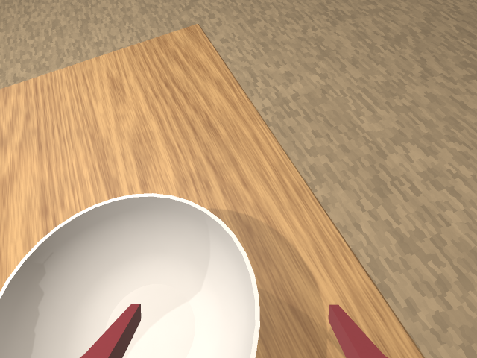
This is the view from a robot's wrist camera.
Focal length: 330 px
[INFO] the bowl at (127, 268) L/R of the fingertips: Left
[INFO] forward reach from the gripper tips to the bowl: 14.0 centimetres
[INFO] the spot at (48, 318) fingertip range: 18.8 centimetres
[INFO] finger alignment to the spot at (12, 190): Left: 24.8 centimetres, up: 1.6 centimetres
